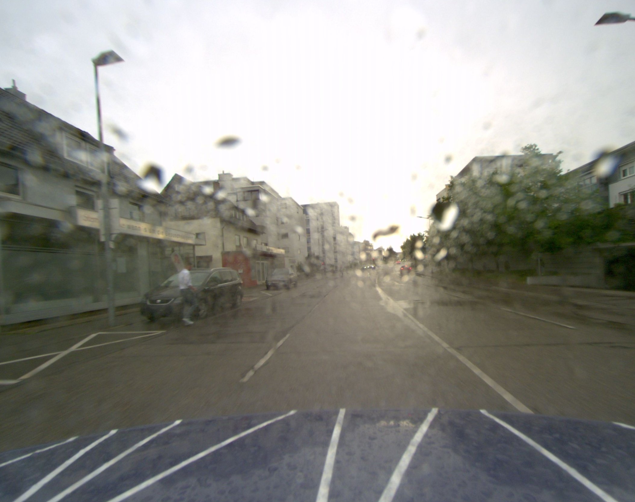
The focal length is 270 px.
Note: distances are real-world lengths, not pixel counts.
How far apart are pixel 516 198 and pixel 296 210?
41.8m

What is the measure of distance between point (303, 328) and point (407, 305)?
5.45 meters

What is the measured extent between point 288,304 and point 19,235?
9695 millimetres

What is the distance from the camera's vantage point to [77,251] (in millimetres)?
12759

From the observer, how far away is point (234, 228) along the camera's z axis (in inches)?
1127

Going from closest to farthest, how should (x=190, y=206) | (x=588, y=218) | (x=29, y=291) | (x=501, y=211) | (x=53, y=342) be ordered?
(x=53, y=342) < (x=29, y=291) < (x=588, y=218) < (x=501, y=211) < (x=190, y=206)

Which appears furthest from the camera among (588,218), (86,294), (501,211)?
(501,211)

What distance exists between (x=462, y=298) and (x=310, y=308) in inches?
292

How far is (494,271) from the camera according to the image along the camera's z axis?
975 inches

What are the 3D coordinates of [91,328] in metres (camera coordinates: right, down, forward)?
(-6.81, 2.40, 8.93)

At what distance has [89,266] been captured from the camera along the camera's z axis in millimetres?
10782

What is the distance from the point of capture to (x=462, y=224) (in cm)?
2608

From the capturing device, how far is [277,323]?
29.0 ft

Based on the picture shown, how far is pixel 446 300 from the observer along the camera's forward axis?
12283 millimetres

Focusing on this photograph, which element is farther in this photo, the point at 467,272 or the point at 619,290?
the point at 467,272

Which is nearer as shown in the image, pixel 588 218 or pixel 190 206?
pixel 588 218

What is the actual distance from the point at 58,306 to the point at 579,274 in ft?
83.7

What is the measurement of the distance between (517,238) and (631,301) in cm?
994

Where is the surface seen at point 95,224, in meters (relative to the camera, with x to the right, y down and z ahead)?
(-7.58, -0.87, 10.40)

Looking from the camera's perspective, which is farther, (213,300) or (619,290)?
(619,290)

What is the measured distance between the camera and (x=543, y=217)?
14538 mm

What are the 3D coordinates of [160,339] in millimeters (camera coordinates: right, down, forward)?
(-3989, 2314, 7355)

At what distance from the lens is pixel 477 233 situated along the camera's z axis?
22.6 meters
